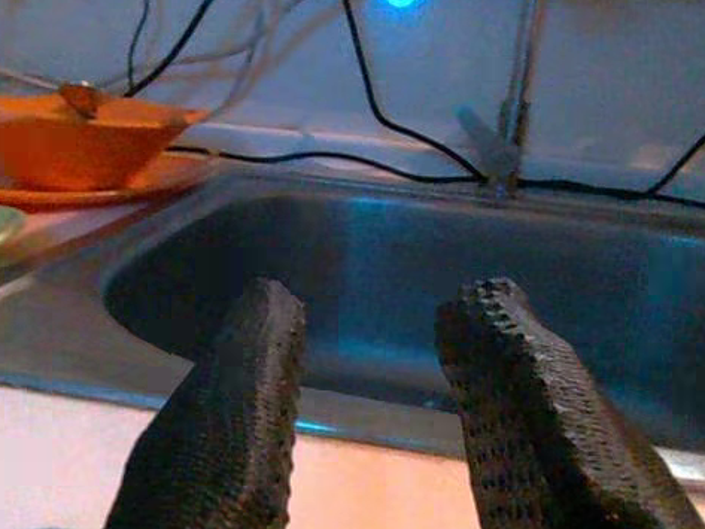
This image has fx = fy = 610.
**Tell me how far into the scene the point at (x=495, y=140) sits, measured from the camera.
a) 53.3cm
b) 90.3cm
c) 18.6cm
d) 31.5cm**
a) 53.3cm

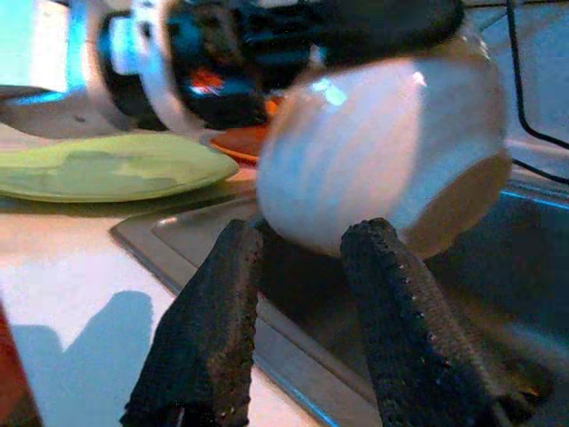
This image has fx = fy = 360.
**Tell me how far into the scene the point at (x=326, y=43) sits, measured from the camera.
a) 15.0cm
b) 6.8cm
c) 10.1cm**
a) 15.0cm

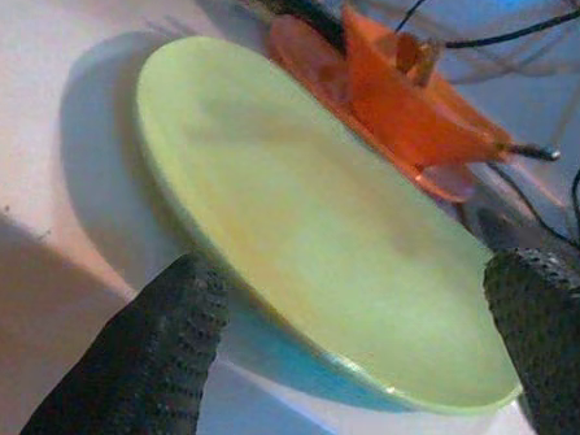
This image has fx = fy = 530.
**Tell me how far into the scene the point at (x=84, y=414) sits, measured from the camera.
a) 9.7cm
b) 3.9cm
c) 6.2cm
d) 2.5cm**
c) 6.2cm

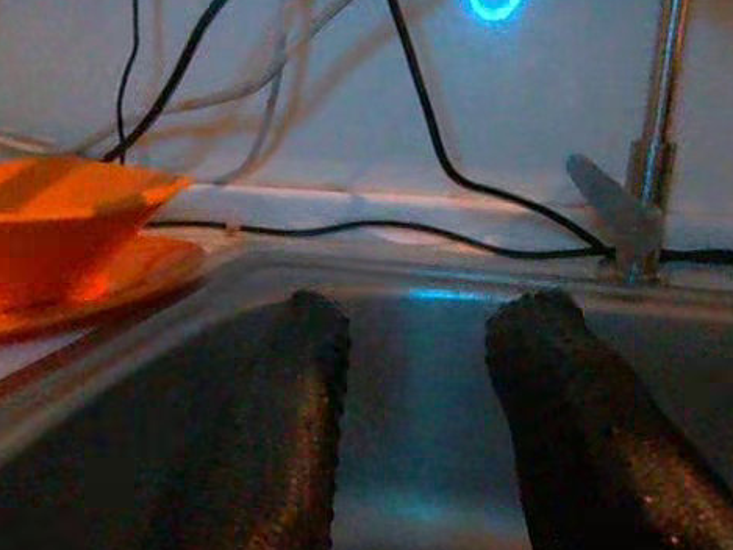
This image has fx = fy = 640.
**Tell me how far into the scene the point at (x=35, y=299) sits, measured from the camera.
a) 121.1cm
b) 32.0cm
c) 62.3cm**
b) 32.0cm

